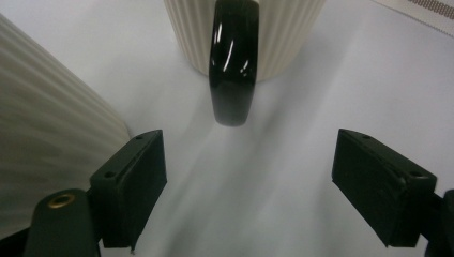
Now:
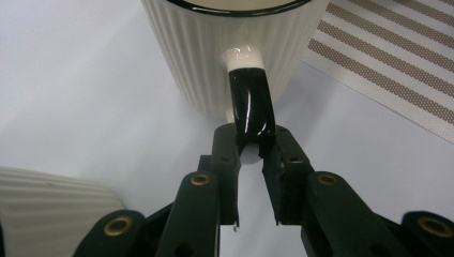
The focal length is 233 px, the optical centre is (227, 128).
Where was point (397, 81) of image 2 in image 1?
out of view
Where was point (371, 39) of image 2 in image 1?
out of view
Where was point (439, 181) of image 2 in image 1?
out of view
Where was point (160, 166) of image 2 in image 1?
[160, 78]
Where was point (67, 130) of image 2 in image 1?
[50, 45]
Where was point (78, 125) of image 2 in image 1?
[63, 40]
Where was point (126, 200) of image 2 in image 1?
[123, 115]
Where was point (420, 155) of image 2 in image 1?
[443, 61]
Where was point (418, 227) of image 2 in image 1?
on the gripper
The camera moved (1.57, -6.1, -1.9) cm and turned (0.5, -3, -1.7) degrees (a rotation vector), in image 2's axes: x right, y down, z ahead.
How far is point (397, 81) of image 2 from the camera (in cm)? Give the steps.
Same point in image 1: out of view, so can't triangulate
Estimated depth ≈ 19.0 cm
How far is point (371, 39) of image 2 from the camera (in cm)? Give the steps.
Same point in image 1: out of view, so can't triangulate
Estimated depth ≈ 20.3 cm
